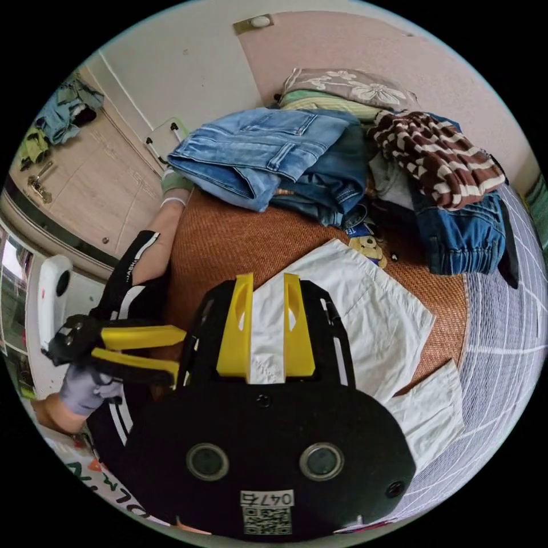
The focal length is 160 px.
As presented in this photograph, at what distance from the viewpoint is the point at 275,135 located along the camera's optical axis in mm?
213

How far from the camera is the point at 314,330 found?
0.076 meters

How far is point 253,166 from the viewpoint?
0.200 meters

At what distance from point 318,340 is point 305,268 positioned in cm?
16.3

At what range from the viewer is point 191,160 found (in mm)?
219

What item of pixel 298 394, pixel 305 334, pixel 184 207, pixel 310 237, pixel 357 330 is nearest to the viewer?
pixel 298 394

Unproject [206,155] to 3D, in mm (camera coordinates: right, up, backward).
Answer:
(-121, 212, -216)

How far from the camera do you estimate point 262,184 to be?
0.208 metres

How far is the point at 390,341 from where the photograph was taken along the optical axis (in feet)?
0.556

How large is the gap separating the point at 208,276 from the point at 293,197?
19.8cm

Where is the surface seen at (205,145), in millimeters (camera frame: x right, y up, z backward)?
(-126, 237, -213)

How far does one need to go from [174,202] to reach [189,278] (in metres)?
0.280

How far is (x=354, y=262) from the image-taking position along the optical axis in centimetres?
21.6

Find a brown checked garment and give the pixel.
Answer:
[439, 154]

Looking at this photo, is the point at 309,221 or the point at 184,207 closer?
the point at 309,221

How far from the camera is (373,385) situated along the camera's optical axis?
156 millimetres

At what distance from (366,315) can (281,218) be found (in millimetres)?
206

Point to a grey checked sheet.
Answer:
[502,342]
